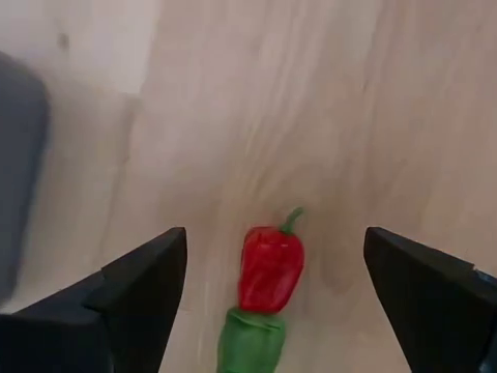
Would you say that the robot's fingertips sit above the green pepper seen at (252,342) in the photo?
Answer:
Yes.
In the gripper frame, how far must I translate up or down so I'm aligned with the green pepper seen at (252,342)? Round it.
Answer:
6 cm down.
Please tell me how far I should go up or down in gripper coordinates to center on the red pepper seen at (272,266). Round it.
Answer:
2 cm down.
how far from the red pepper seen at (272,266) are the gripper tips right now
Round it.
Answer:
3 cm.
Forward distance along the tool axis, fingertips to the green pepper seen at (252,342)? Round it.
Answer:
2 cm.
